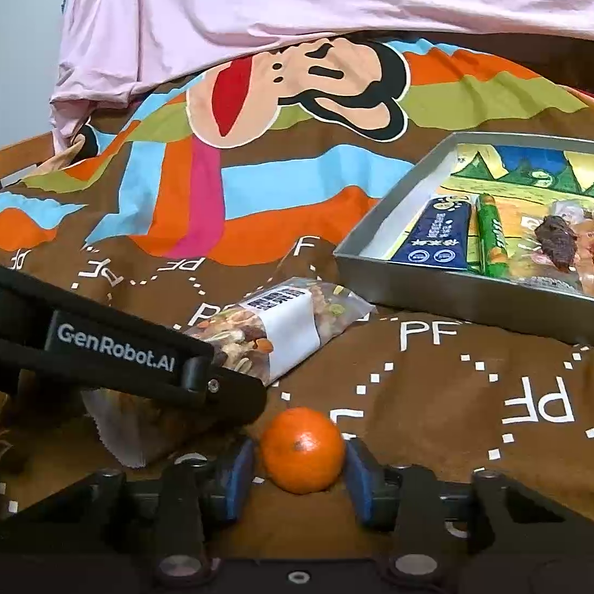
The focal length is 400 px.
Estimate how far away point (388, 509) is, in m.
0.094
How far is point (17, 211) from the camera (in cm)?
34.9
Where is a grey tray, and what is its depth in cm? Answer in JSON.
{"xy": [568, 317], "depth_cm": 16.4}
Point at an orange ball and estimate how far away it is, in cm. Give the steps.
Location: (301, 443)
Endpoints: (289, 409), (317, 490)
Size in pixels = sqrt((317 - 289)**2 + (490 - 409)**2) = 86 px
Actual size ~ 2.8 cm
Depth = focal length * actual size / size in pixels = 400 * 2.8 / 86 = 13.0 cm
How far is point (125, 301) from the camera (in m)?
0.266
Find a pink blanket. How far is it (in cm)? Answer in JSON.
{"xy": [131, 35], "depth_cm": 57.2}
